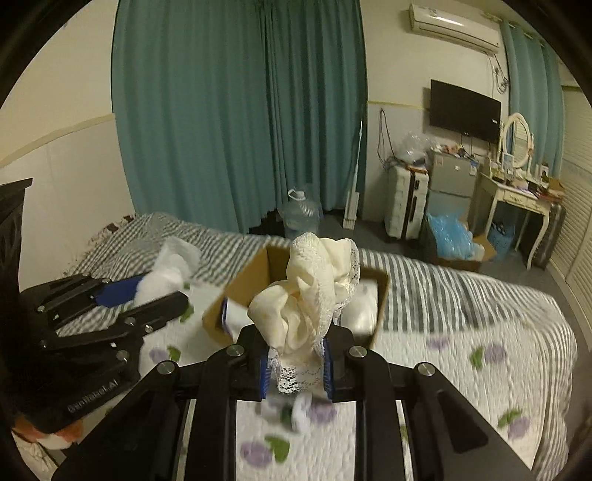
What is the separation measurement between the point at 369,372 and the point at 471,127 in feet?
7.205

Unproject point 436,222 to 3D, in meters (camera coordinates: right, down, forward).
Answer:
(0.964, -0.179, 1.333)

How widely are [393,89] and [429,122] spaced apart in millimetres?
413

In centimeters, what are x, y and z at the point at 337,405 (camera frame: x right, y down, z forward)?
(6.2, 22.8, 27.0)

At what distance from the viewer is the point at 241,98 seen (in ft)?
4.674

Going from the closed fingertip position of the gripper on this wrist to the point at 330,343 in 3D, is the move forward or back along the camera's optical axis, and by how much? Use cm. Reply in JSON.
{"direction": "back", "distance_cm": 4.4}

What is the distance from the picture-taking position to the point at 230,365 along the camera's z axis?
0.069m

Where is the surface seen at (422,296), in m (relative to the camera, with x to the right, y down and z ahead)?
(0.256, 0.097, 0.400)

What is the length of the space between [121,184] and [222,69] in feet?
3.495

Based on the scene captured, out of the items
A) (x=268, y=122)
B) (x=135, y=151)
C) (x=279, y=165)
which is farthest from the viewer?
(x=279, y=165)

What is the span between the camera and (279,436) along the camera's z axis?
235mm

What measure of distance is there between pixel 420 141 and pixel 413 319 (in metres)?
1.685

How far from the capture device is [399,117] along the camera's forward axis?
155.3 centimetres

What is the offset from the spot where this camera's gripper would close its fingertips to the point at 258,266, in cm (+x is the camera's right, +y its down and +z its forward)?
(-6.3, -0.6, 25.5)

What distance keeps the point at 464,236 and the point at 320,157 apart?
143.2 centimetres

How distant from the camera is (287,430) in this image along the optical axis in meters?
0.244

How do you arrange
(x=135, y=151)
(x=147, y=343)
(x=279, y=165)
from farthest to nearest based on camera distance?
1. (x=279, y=165)
2. (x=135, y=151)
3. (x=147, y=343)

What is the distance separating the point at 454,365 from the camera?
0.265m

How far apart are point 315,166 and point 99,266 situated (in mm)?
1933

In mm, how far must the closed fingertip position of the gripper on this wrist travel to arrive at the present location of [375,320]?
164

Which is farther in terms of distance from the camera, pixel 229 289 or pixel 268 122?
pixel 268 122

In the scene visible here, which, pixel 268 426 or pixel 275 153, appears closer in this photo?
pixel 268 426

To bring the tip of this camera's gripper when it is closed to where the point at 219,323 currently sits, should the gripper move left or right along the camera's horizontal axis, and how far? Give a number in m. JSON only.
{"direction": "left", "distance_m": 0.106}

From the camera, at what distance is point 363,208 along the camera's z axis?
2.094 metres

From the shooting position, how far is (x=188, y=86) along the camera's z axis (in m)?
0.948

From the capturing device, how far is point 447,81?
1197 mm

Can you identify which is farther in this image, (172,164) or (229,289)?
(172,164)
